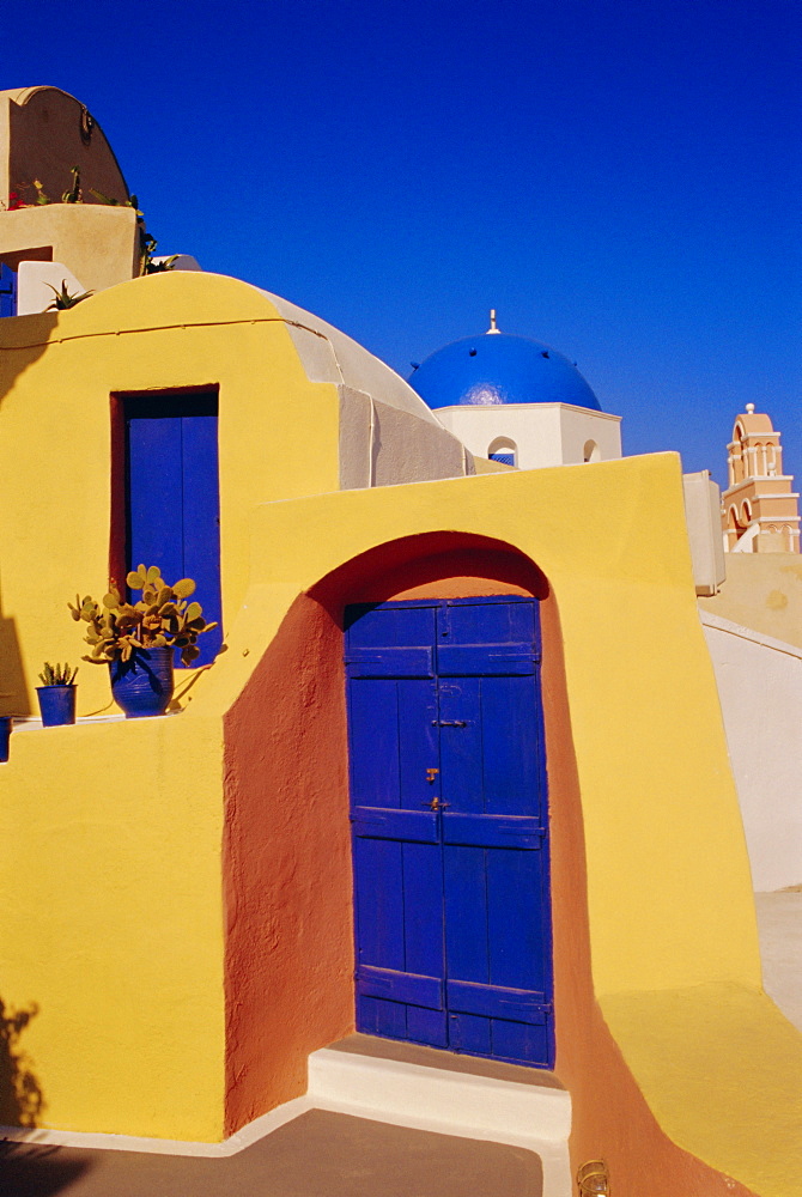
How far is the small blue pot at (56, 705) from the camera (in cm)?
536.3
